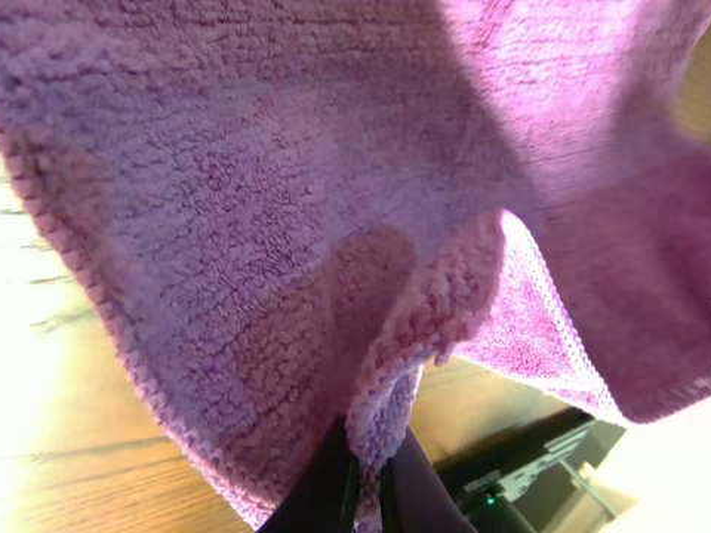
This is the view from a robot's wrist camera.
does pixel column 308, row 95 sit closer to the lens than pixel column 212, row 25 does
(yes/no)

no

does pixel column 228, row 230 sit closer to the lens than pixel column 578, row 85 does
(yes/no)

yes

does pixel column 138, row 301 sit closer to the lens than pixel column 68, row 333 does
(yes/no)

yes

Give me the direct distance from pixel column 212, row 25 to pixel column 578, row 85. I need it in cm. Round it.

about 16 cm

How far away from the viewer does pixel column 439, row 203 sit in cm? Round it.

about 19 cm

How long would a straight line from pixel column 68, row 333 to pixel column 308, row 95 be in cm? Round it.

about 10 cm

